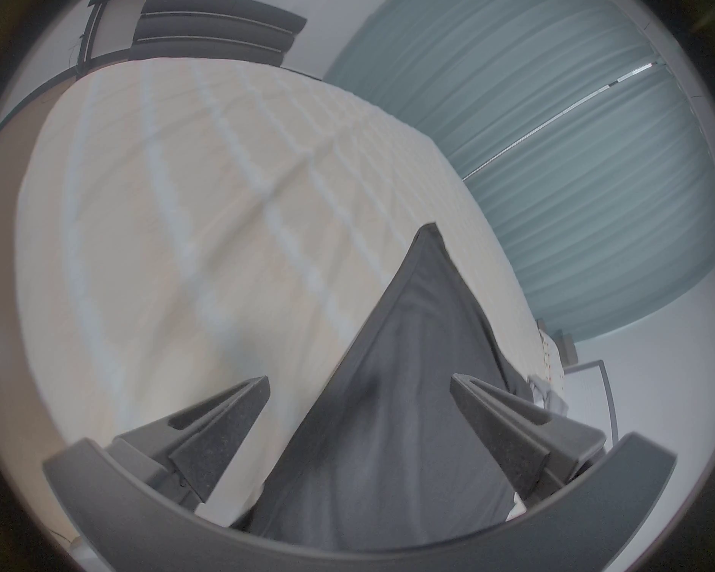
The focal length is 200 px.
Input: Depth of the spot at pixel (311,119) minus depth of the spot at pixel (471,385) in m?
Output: The range offset of the spot at pixel (311,119) beyond the spot at pixel (471,385) is 0.169m.
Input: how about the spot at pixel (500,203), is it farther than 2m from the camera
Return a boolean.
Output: false
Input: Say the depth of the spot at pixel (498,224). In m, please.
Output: The spot at pixel (498,224) lies at roughly 1.185m from the camera.
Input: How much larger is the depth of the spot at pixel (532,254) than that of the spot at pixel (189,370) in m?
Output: Along the optical axis, the spot at pixel (532,254) lies beyond the spot at pixel (189,370) by 1.039m.
